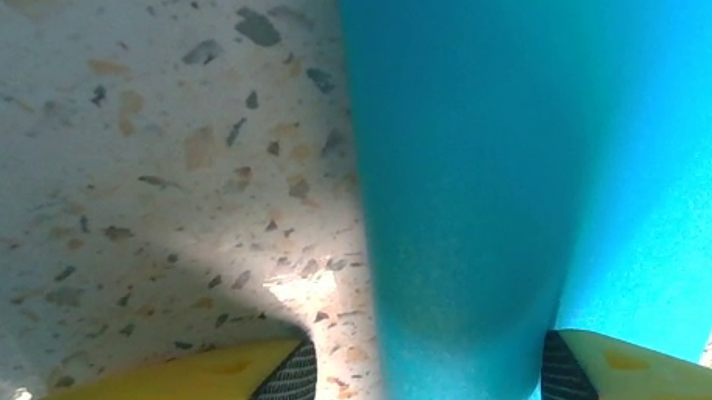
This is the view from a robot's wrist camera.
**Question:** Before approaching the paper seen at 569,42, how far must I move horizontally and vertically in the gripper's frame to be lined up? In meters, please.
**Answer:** Right 0.019 m; up 0.048 m.

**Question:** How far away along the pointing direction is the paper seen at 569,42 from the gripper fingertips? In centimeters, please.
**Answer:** 0.8 cm.

